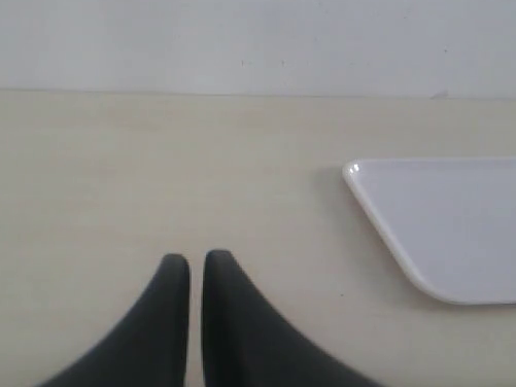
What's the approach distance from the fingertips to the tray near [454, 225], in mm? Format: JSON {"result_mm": 297}
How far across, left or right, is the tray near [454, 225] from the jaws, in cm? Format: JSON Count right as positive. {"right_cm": 22.1}
